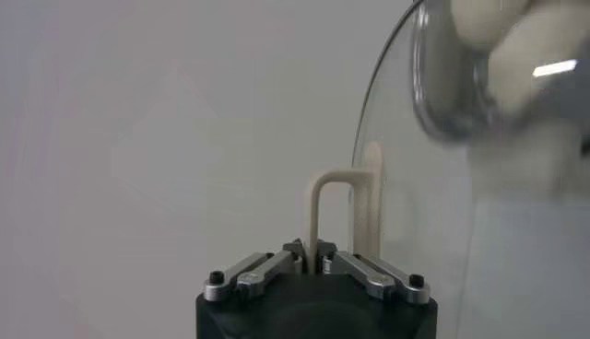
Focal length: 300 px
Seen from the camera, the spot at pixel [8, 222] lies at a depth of 24.9 inches.
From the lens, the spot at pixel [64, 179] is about 24.2 inches away.
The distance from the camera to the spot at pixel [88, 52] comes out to 23.3 inches.
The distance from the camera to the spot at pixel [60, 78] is 23.7 inches.
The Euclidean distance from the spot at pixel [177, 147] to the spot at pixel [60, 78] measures 11.1 inches.
